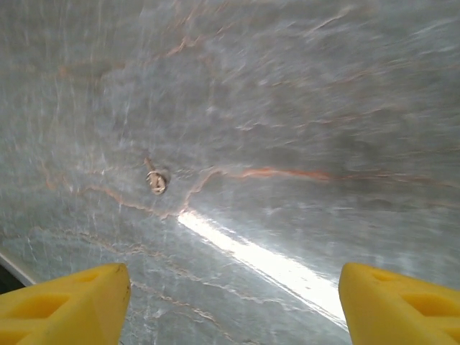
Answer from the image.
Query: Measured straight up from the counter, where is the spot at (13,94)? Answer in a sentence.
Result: Its height is 0.0 centimetres.
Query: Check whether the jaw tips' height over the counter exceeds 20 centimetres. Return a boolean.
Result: false
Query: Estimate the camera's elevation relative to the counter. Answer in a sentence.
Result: The camera is at 17.5 centimetres.
